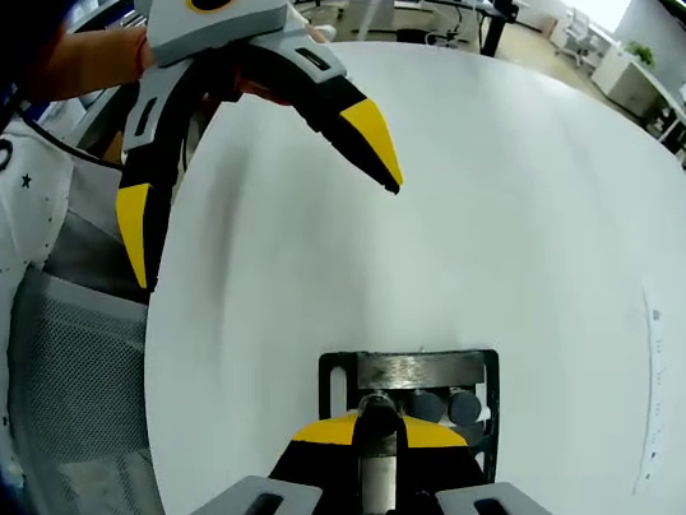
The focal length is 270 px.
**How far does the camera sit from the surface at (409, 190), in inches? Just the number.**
9.4

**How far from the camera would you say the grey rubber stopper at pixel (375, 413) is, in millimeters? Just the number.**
107

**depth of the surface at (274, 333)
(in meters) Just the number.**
0.200

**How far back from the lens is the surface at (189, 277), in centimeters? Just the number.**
22.6

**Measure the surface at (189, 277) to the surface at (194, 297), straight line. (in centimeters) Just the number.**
2.2

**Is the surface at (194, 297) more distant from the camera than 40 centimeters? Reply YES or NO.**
NO.

